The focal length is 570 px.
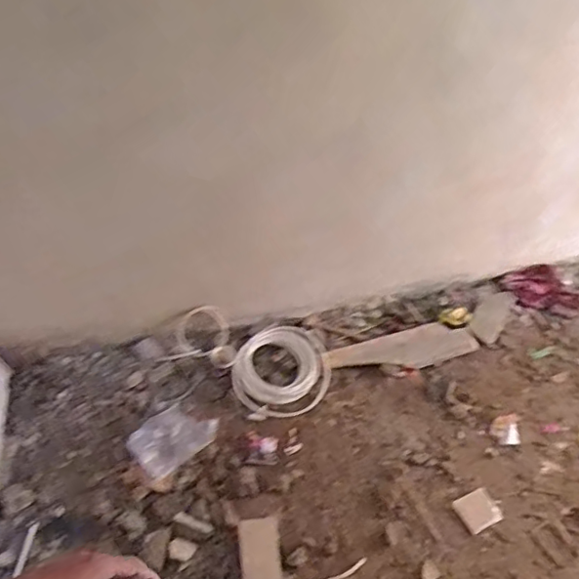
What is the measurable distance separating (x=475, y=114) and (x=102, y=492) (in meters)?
1.559

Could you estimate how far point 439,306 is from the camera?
206.5 cm

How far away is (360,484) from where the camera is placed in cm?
162.3

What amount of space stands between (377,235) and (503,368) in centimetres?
62.3

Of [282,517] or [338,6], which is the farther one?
[282,517]

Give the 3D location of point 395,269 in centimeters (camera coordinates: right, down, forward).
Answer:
(39.1, -6.9, 209.5)

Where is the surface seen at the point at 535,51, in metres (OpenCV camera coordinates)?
(0.680, -0.656, 1.617)

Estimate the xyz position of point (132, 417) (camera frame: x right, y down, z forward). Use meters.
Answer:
(-0.497, 0.405, 1.768)

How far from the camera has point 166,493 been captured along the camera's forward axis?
5.228 feet

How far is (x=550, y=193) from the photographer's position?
195.4cm

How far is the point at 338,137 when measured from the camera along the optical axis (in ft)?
5.512

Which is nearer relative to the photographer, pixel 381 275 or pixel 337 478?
pixel 337 478

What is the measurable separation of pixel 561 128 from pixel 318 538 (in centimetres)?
143.7

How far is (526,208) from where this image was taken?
1985 millimetres

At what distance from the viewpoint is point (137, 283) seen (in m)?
1.802

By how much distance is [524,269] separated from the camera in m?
2.173

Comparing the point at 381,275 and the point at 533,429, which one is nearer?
the point at 533,429

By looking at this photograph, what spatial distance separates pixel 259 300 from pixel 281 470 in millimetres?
620

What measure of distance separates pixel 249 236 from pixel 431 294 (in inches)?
29.13

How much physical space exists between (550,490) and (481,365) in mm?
459

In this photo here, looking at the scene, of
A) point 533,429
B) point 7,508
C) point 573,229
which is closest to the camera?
point 7,508

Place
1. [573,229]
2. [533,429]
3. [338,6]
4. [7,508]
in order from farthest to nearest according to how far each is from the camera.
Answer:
[573,229] > [533,429] > [7,508] > [338,6]

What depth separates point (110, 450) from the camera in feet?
5.650
